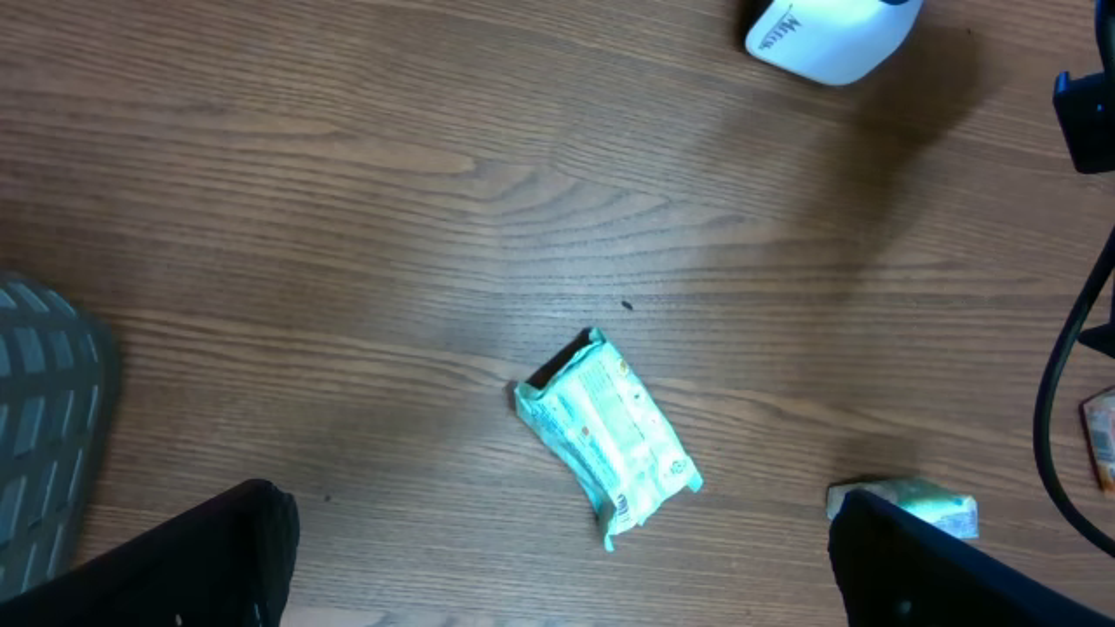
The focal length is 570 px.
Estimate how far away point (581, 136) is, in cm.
36.9
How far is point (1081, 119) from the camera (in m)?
0.264
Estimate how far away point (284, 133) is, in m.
0.333
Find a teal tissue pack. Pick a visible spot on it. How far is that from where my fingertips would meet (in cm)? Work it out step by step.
Where the fingertips would meet: pixel (555, 515), depth ≈ 9.5 cm
Teal tissue pack: pixel (586, 406), depth ≈ 33.6 cm
Forward = object depth − fingertip depth = 33.6 − 9.5 = 24.1 cm
Right of the fingertips ≈ 1.6 cm
Down from the fingertips ≈ 2.0 cm
Distance = √(forward² + right² + down²) = √(24.1² + 1.6² + 2.0²) = 24.2 cm
